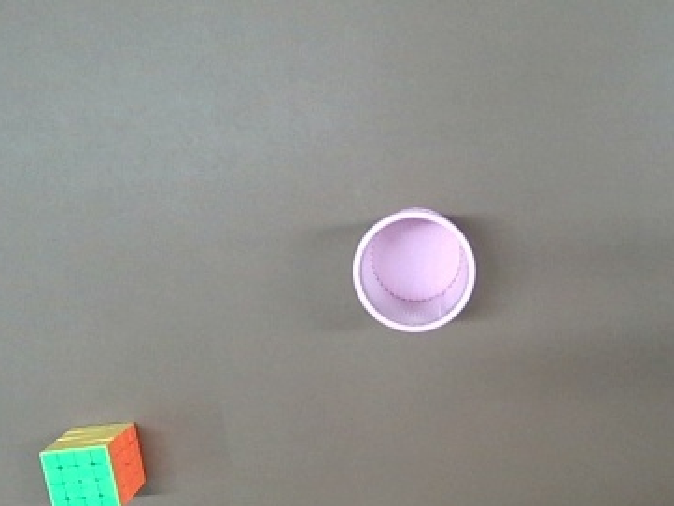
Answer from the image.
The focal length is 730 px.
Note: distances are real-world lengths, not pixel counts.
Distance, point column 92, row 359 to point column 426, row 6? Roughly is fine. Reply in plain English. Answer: distance from point column 92, row 359 to point column 426, row 6 is roughly 43 centimeters
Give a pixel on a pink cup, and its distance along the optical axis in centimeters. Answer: column 415, row 269, 62 centimeters
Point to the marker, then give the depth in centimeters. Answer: I can't tell, because I don't see any marker.
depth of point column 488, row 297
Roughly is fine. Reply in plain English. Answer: Point column 488, row 297 lies at roughly 63 centimeters from the camera.
